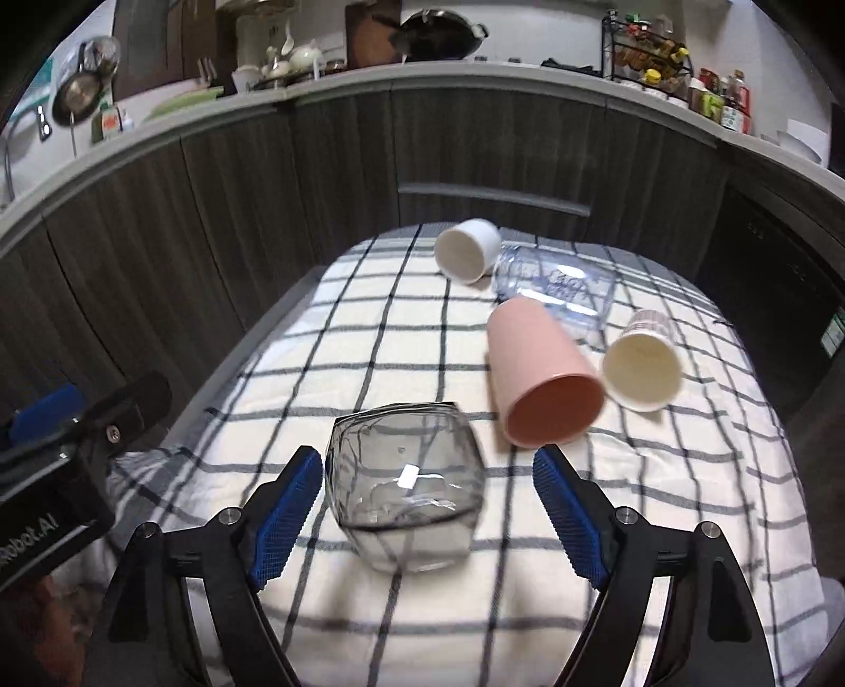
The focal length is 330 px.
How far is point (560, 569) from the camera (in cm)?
15.7
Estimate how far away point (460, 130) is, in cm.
73.6
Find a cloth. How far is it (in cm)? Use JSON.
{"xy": [385, 330], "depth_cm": 31.7}
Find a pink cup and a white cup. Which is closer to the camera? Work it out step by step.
Pink cup: pixel (541, 365), depth: about 18.6 cm
White cup: pixel (468, 247), depth: about 34.3 cm
Compare the depths: 18.6 < 34.3
Closer to the camera: pink cup
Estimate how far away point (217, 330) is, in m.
0.813
